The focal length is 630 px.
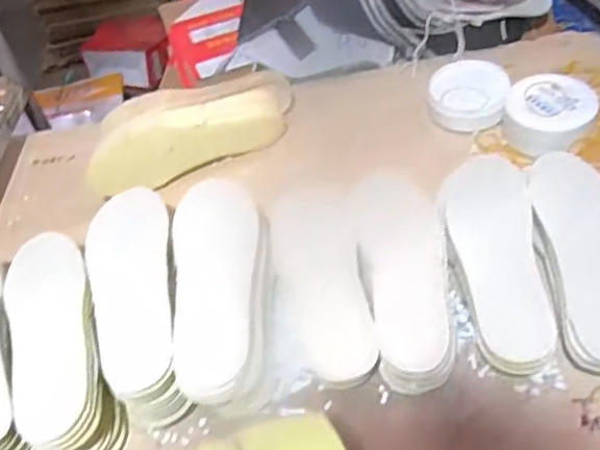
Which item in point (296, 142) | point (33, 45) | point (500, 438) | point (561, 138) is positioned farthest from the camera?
point (33, 45)

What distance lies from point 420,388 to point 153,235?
30.7 centimetres

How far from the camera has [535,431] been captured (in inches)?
21.45

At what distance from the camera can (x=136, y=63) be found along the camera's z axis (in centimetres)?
214.0

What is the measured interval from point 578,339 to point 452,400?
12.5 centimetres

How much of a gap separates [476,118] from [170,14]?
69.5 centimetres

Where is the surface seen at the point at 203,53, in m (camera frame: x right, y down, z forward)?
(-0.176, -0.314, 1.147)

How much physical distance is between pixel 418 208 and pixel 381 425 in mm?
221

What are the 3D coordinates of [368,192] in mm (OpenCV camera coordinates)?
(74, -36, 681)

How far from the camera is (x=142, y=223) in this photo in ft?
2.19

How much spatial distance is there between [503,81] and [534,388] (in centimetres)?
40.3

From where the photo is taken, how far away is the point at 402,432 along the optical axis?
1.848 feet

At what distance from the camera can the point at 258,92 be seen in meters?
0.83

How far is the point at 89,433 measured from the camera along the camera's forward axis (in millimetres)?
549

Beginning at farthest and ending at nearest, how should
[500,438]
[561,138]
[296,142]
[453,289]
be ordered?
[296,142] → [561,138] → [453,289] → [500,438]

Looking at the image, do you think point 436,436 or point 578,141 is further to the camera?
point 578,141

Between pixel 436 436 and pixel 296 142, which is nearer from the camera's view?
pixel 436 436

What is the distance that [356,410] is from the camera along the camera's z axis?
57.8 centimetres

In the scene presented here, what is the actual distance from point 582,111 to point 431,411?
39.5 centimetres

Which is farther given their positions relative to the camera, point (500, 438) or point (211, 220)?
point (211, 220)

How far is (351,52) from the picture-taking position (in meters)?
0.93

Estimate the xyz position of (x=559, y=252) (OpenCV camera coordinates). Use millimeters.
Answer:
(258, 27, 623)

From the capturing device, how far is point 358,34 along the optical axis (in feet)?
3.06
